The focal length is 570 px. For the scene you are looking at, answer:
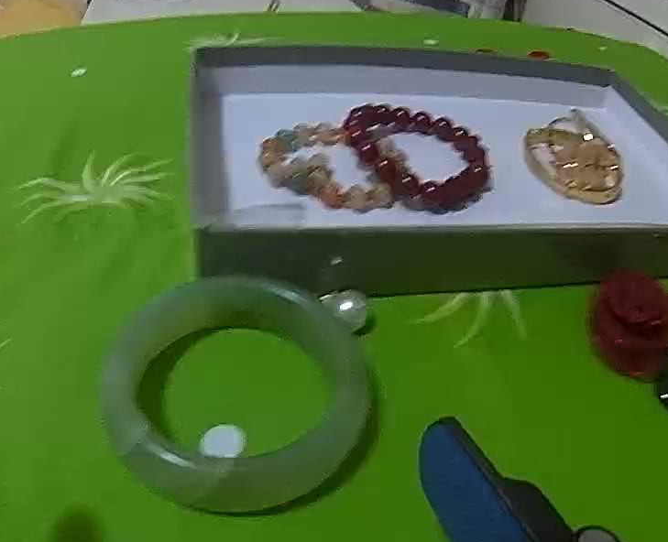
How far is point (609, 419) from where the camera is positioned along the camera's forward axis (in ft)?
0.588

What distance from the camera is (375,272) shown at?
0.657ft

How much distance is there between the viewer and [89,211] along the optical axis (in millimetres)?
226

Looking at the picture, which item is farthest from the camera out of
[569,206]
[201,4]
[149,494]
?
[201,4]

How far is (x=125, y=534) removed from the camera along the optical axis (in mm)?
131

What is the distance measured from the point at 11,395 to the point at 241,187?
133mm

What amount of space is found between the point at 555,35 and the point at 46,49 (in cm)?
47.4

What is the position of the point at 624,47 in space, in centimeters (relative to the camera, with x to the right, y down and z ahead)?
(33.9, -23.9, 53.8)

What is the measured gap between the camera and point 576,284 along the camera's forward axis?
228 mm

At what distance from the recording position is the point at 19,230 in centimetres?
21.1

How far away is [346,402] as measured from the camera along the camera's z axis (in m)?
0.154

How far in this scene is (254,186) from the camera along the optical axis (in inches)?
9.73

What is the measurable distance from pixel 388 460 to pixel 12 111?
29.1cm

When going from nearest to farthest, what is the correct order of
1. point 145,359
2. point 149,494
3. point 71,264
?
point 149,494, point 145,359, point 71,264

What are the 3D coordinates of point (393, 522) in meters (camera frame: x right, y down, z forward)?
(0.019, 0.068, 0.146)

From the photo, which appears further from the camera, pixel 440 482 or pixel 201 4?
pixel 201 4

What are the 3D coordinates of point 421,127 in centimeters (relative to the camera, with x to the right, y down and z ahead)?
(4.9, -7.5, 29.6)

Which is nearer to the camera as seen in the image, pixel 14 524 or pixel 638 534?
pixel 14 524

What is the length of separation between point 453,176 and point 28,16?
38.81 inches

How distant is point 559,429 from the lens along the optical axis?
0.174 meters

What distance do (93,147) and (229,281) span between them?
0.453 ft

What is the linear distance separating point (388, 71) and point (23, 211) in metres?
0.227

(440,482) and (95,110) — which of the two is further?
(95,110)
